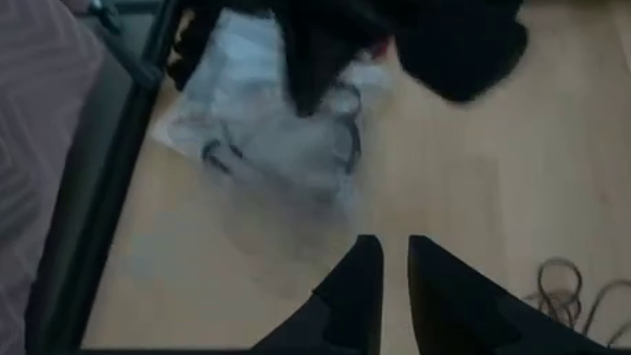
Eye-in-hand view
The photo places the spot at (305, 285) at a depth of 366 mm.
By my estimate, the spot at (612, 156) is 364 mm from the camera.
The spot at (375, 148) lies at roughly 412 mm from the camera.
